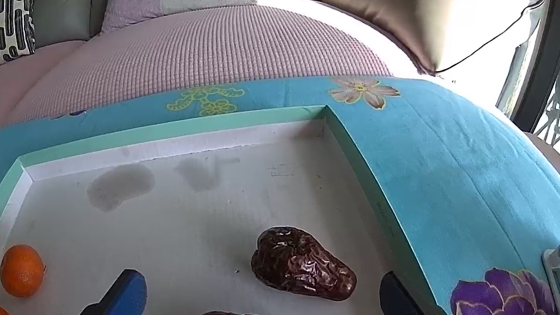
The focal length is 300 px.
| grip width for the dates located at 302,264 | 3.0 cm |
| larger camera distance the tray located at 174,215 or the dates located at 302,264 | The tray |
